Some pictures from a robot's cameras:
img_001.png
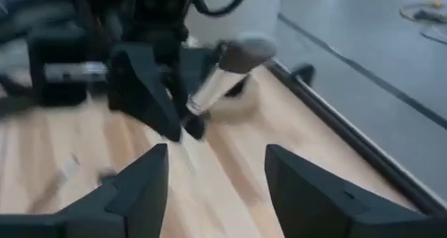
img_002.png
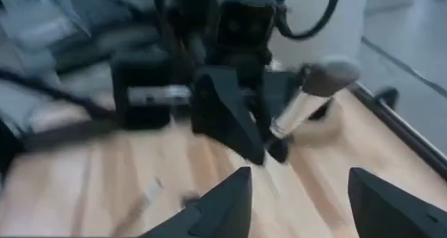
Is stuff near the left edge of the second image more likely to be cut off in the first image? yes
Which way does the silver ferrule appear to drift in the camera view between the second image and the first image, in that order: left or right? left
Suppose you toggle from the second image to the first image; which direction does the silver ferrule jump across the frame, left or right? left
